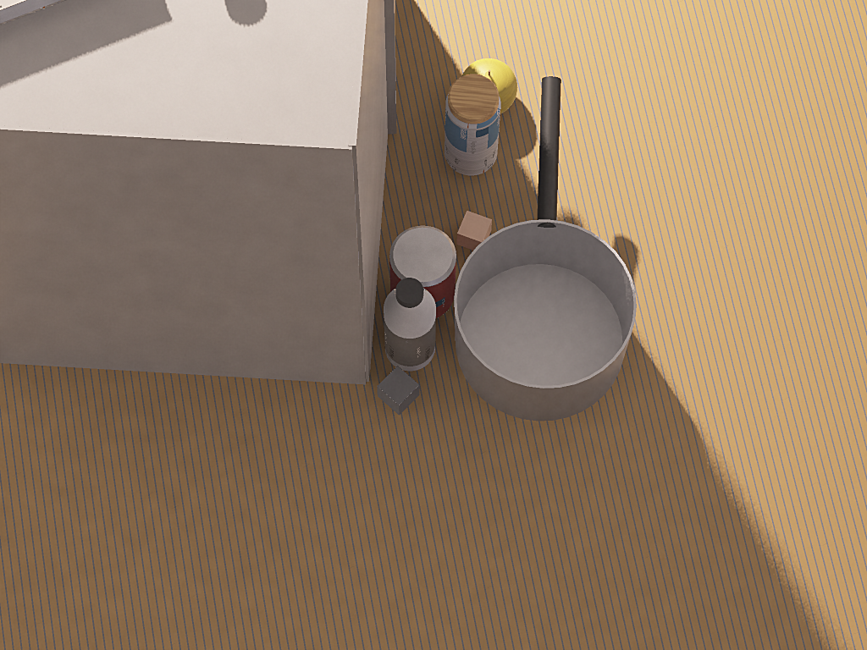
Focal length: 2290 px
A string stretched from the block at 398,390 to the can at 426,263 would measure 15 cm.
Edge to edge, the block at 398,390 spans 4 cm.
